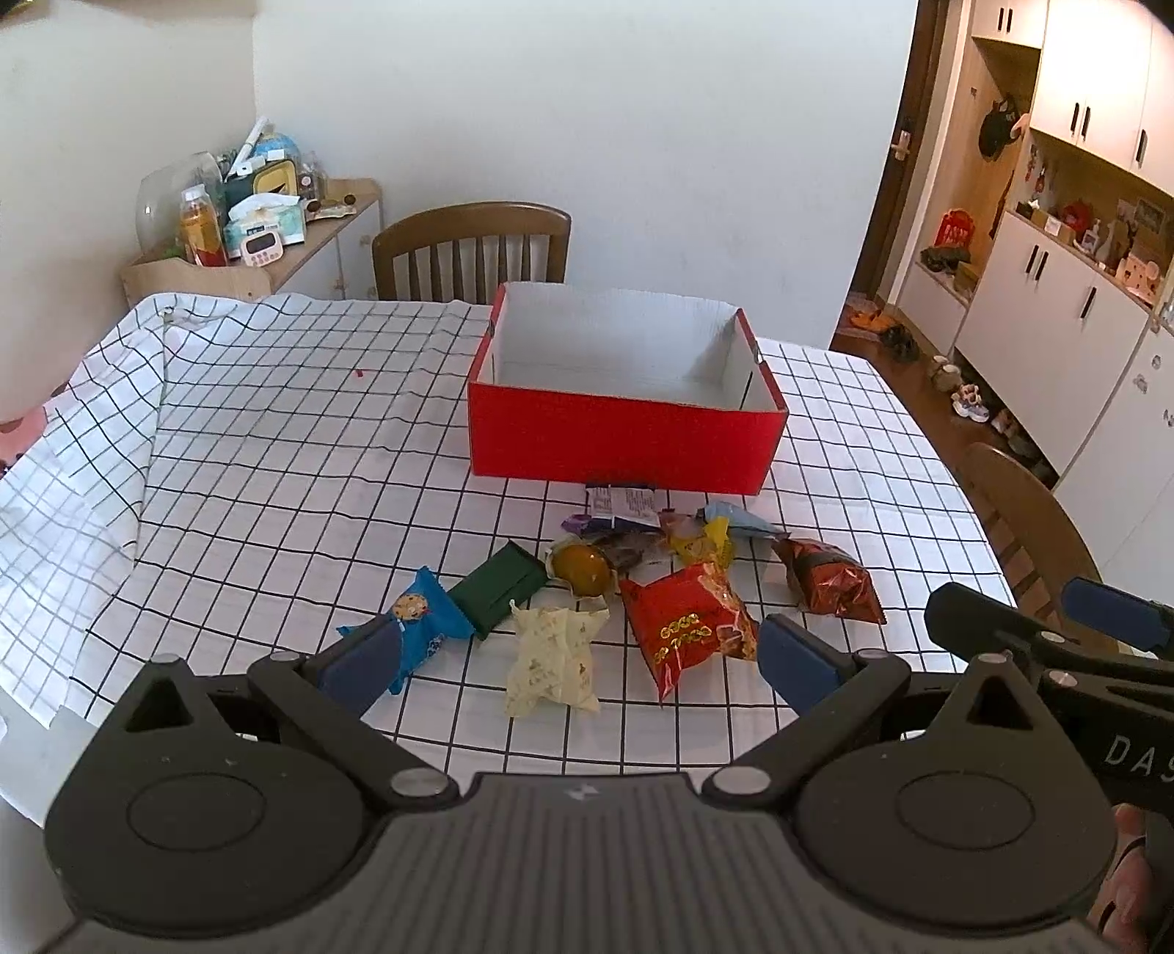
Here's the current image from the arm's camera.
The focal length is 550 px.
how wide would u say the round amber sweet is
A) 1.2 cm
B) 3.6 cm
C) 2.1 cm
D) 6.2 cm
B) 3.6 cm
checking depth order, the round amber sweet or the checked tablecloth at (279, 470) nearer the camera?
A) the checked tablecloth
B) the round amber sweet
B) the round amber sweet
From end to end, how long is the round amber sweet?
A) 7.8 cm
B) 5.3 cm
B) 5.3 cm
What's the 3D distance the checked tablecloth to the round amber sweet at (579, 569)?
A) 16.0 cm
B) 32.9 cm
B) 32.9 cm
